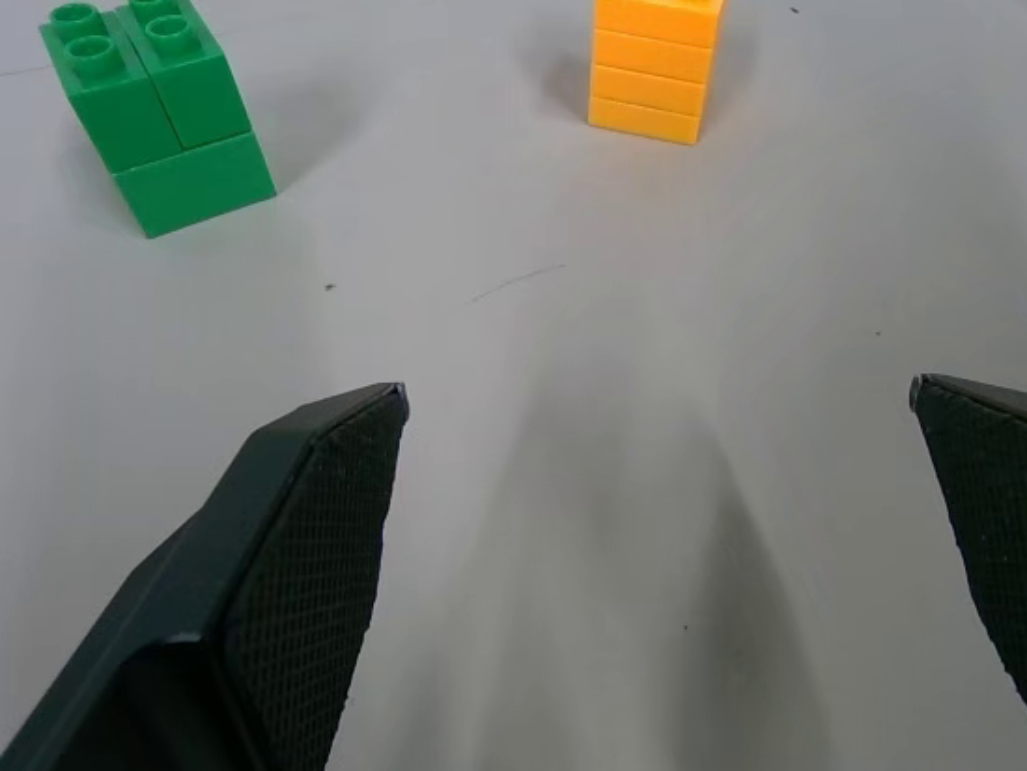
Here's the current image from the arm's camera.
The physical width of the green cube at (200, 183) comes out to 0.02 m.
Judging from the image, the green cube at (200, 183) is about 0.03 m long.
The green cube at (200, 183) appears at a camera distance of 0.19 m.
